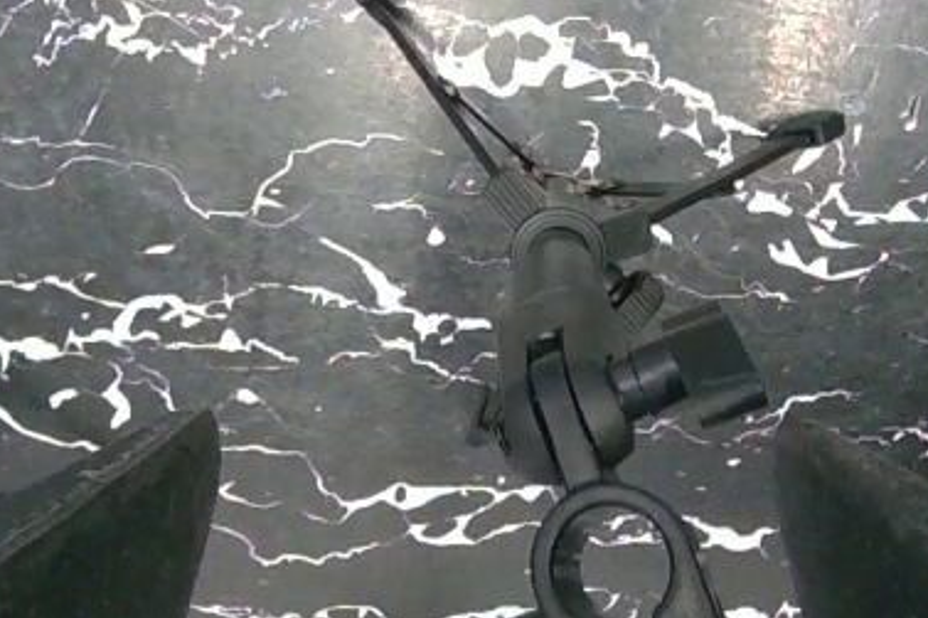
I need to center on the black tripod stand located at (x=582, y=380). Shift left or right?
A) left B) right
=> B
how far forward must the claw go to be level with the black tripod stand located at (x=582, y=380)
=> 0.010m
